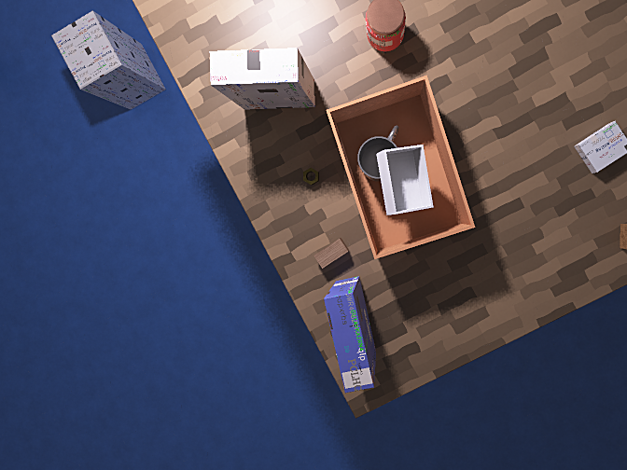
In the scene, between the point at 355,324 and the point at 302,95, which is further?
the point at 302,95

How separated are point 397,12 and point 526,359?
5.039 ft

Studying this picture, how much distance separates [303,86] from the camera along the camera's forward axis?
88.2 centimetres

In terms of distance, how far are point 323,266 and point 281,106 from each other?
1.157 feet

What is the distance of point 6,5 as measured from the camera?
6.984 feet

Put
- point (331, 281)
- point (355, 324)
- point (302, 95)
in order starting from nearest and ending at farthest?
1. point (355, 324)
2. point (302, 95)
3. point (331, 281)

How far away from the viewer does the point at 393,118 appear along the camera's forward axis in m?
1.00

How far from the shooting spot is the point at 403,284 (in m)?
1.01

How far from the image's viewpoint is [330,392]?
6.576 feet

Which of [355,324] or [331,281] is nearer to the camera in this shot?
[355,324]

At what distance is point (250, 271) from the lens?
2.03 m

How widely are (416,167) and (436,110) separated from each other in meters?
0.11

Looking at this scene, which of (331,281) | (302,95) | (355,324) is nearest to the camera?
(355,324)

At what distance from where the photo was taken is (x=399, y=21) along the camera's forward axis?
89.1 centimetres

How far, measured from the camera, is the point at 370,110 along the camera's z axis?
39.11 inches

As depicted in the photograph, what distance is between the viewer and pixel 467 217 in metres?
0.88

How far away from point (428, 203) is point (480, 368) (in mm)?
1279

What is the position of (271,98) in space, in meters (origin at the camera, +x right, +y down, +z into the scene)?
(-0.081, -0.270, 0.944)

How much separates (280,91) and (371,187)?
277 mm

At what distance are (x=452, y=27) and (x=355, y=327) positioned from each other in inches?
25.82

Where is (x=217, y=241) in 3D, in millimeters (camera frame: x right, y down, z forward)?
(-403, 30, 2044)

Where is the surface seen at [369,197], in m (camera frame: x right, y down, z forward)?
(0.122, -0.082, 1.012)
